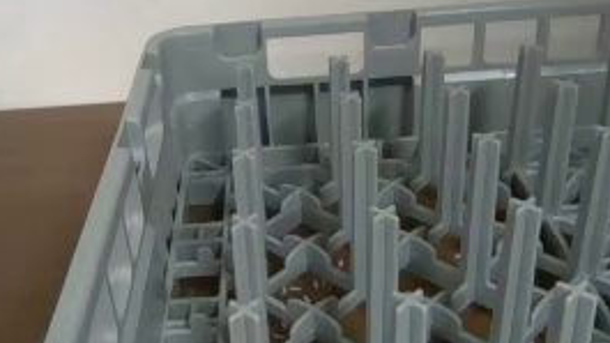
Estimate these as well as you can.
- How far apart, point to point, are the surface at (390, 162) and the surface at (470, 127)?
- Measured in 3D, the distance from the surface at (390, 162) to the surface at (470, 127) is 6 centimetres.
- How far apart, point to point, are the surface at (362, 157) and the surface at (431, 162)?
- Measured in 3D, the distance from the surface at (362, 157) to the surface at (431, 162) is 14 centimetres.
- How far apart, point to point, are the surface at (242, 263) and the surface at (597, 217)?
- Measured in 3D, the distance from the surface at (242, 263) to the surface at (597, 217) is 16 centimetres.
